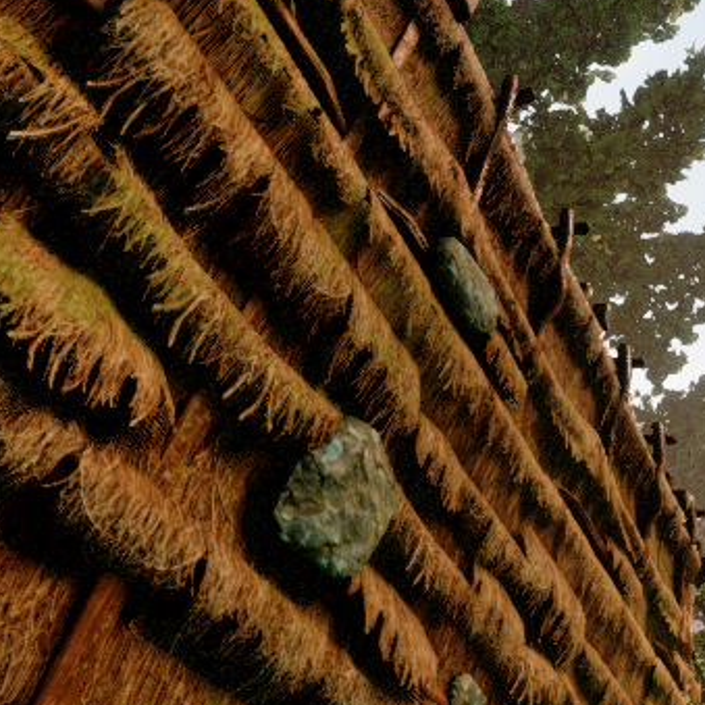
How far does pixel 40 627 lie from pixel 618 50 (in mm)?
47293

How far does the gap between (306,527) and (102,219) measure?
6.27ft

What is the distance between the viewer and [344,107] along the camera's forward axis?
15.7 ft

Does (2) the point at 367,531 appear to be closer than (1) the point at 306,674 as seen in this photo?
No

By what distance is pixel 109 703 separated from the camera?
274 cm

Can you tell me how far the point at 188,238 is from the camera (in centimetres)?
347

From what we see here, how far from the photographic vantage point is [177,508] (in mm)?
3068

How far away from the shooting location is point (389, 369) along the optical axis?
454 cm

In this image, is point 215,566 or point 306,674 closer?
point 215,566

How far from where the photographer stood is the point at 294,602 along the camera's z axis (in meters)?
3.68

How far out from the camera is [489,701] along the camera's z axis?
561 cm

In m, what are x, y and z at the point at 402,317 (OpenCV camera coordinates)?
(0.34, -0.25, 4.88)

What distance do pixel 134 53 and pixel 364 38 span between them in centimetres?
216

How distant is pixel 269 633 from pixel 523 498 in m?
3.61

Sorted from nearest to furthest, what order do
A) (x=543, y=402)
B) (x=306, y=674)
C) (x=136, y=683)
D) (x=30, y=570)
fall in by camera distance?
1. (x=30, y=570)
2. (x=136, y=683)
3. (x=306, y=674)
4. (x=543, y=402)

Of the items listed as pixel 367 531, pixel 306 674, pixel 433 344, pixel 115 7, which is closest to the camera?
pixel 115 7

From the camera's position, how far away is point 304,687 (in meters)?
3.61

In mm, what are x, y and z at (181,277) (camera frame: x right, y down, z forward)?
(-840, -363, 3177)

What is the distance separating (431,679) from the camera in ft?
14.6

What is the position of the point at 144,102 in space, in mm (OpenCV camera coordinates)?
(-1013, -1202, 3152)

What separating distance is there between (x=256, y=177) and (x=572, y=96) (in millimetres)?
44178

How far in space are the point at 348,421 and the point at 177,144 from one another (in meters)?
1.85

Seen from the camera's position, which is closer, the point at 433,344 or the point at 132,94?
the point at 132,94
